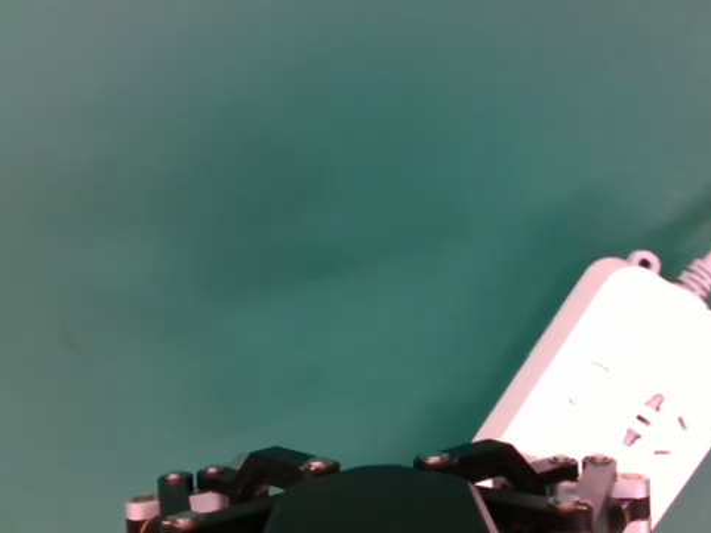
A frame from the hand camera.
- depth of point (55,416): 0.269 m
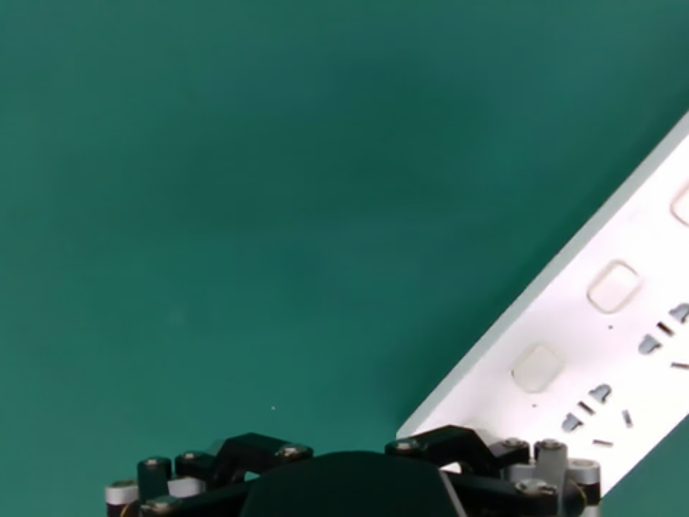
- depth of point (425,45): 0.257 m
